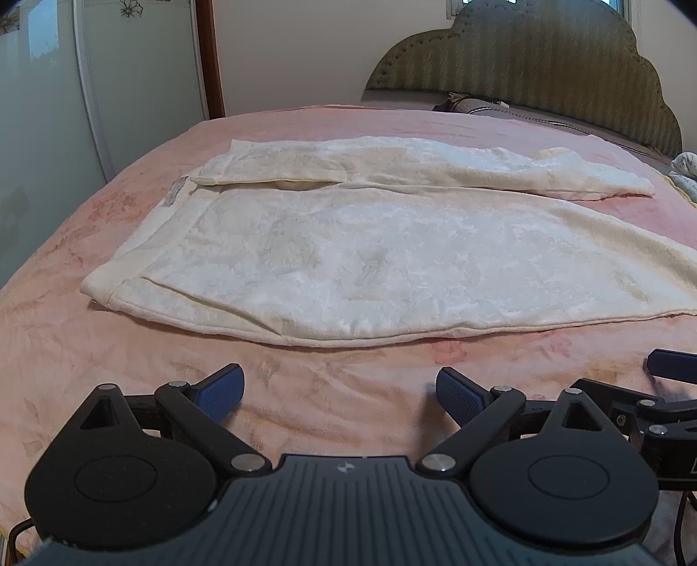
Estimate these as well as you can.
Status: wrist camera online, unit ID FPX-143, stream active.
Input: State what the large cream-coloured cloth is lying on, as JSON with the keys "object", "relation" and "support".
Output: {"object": "cream cloth", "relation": "on", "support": "bed with pink cover"}
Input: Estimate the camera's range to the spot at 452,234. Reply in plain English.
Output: 277 millimetres, roughly.
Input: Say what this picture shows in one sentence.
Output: The picture shows a cream cloth laid out on a pink-covered bed, with black robotic gripper parts in the foreground.
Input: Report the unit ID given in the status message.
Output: FPX-143
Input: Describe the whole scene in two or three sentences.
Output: A bed with a pink cover fills most of the view, and a large cream cloth is spread out on it with its far edge folded over. A green scalloped headboard stands at the back below a window, and frosted sliding panels are on the left. Black gripper parts with dark blue pads are visible along the bottom and right edges.
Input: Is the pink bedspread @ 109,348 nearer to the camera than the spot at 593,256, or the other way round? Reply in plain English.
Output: The pink bedspread @ 109,348 is closer to the camera.
